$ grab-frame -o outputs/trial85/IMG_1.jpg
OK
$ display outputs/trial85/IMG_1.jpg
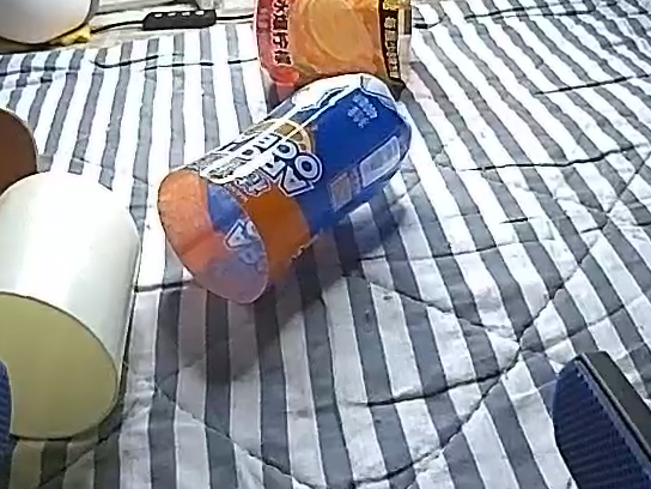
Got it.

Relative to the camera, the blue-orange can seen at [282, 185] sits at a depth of 32.1 centimeters.
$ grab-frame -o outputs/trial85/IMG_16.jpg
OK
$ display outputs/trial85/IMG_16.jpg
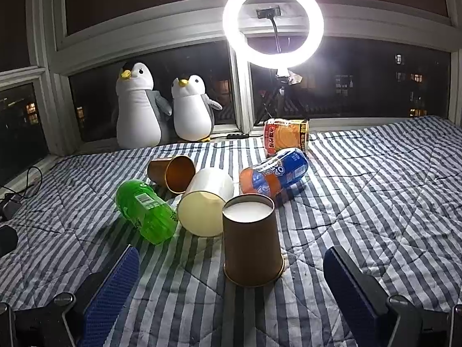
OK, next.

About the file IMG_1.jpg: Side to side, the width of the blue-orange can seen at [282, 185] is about 5.8 centimeters.
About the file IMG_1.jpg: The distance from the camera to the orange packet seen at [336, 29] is 47.6 centimeters.
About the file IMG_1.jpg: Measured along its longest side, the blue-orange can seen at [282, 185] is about 13.4 centimeters.
